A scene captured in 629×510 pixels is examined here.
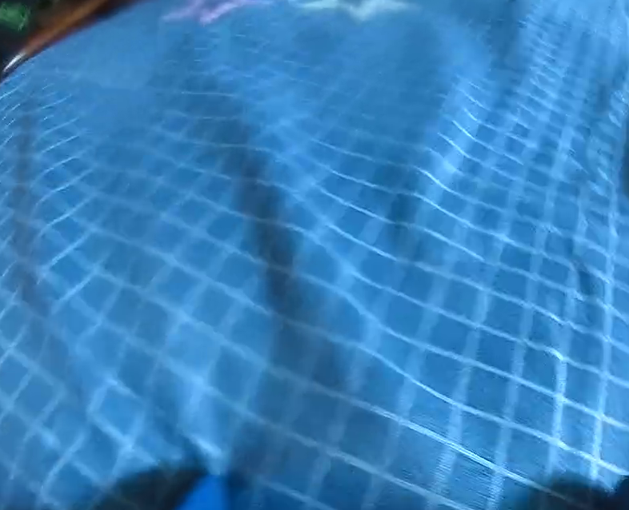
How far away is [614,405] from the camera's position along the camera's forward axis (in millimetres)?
113

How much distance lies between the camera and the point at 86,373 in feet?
0.409

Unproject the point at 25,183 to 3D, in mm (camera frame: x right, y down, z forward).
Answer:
(-120, -34, 179)

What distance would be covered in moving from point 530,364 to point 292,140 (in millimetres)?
118

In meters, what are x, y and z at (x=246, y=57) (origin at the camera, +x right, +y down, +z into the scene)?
(-0.039, -0.102, 0.243)

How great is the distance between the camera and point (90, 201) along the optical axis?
0.553ft

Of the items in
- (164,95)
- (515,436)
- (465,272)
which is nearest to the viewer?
(515,436)

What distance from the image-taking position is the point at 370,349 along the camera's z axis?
0.126 meters

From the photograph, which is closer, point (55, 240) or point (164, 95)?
point (55, 240)

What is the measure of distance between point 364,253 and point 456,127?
8.9 centimetres

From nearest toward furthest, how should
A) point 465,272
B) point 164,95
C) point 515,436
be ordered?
point 515,436 < point 465,272 < point 164,95

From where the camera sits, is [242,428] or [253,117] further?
[253,117]

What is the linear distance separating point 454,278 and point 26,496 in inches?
5.45

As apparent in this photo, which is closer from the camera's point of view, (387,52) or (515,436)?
(515,436)

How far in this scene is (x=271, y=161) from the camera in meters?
0.177

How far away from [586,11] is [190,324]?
1.201 ft

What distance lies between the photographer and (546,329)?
0.133 meters

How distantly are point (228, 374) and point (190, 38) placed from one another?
0.714 feet

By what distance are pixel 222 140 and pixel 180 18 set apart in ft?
0.535

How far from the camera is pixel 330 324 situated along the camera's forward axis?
13.1 cm

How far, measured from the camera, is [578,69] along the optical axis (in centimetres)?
24.8

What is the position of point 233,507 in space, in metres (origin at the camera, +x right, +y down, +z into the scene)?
(-0.021, 0.056, 0.103)

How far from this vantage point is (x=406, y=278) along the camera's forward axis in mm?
146
